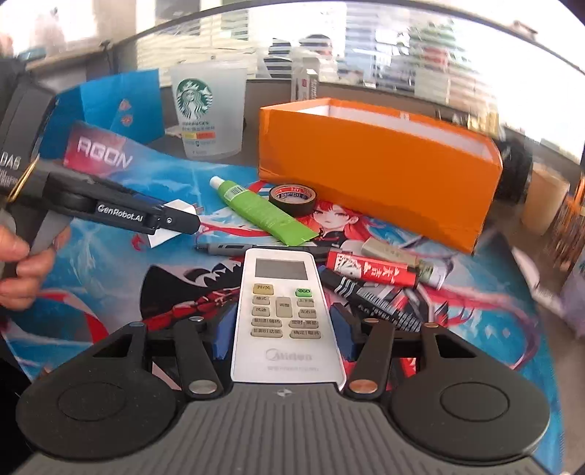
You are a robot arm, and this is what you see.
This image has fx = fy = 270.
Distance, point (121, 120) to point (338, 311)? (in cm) The estimated distance from point (338, 311) to point (121, 120) is 61.1 cm.
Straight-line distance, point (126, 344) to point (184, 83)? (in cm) The segment joining point (126, 344) and point (184, 83) has a length of 42.9 cm.
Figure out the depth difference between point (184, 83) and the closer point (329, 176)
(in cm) The offset in depth of point (184, 83) relative to point (329, 176) is 6.9 cm.
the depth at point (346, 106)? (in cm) The z-distance from the camera to point (346, 106) is 42.5 cm.
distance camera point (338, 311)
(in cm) From the lens, point (338, 311) is about 11.9 cm away.
